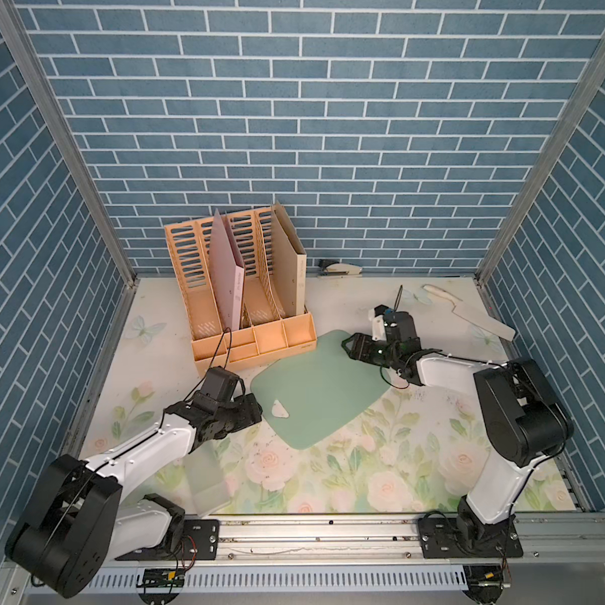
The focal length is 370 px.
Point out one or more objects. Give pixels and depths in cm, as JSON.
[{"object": "pink folder", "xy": [226, 261], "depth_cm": 89.3}, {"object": "black white stapler", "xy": [345, 270], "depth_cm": 124.8}, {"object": "beige folder", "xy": [289, 279], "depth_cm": 94.6}]
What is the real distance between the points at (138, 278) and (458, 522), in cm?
111.9
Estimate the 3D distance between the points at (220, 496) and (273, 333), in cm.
40.8
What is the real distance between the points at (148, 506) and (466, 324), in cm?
95.6
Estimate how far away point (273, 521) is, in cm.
78.5
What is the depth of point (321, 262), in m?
1.218
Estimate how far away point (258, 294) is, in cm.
119.0
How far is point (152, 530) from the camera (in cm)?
61.7
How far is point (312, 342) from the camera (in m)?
1.015
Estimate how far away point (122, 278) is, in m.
1.243
